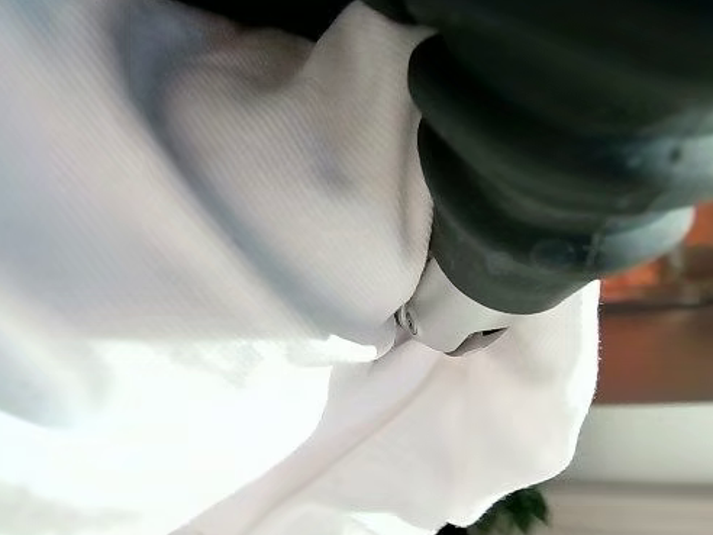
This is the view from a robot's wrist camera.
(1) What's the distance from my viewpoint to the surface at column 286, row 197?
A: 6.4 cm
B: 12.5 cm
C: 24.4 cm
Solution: A
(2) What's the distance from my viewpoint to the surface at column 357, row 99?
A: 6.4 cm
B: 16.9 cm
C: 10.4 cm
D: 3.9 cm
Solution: A
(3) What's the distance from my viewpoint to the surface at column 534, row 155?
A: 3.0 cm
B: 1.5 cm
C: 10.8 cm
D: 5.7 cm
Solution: D
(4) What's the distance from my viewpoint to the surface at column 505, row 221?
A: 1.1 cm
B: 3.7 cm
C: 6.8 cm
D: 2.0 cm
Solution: C
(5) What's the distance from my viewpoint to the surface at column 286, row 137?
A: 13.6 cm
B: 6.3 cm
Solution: B
